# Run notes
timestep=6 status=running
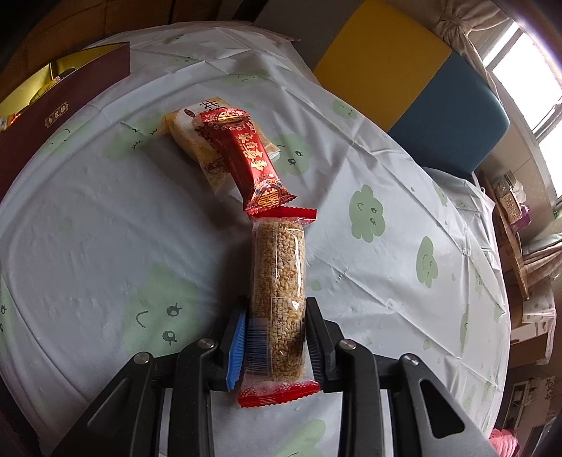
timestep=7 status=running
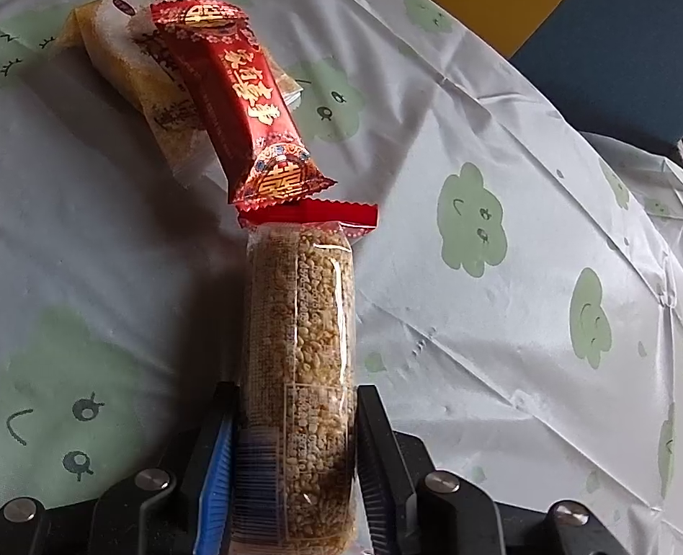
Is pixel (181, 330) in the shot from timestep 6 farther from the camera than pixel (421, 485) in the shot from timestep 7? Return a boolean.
True
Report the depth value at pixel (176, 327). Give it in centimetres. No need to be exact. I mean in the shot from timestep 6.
10 cm
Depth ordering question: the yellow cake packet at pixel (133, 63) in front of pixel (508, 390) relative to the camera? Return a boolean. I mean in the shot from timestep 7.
True
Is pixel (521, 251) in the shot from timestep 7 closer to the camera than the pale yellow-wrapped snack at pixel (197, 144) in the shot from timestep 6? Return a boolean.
False
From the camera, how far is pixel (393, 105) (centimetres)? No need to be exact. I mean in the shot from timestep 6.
58 cm
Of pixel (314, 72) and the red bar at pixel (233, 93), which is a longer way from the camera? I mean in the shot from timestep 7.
Pixel (314, 72)
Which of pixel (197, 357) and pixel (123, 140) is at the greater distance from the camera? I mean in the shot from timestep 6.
Pixel (123, 140)
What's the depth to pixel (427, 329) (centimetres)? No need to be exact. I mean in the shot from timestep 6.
17 cm
